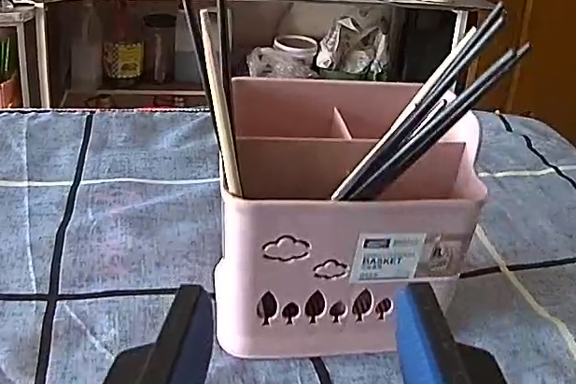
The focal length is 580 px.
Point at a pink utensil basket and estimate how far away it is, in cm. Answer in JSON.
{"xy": [311, 274], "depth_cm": 30.7}
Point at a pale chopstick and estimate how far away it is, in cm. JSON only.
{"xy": [477, 37], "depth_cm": 25.1}
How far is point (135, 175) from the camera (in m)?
0.496
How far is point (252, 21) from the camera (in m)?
1.663
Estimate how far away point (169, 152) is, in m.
0.536
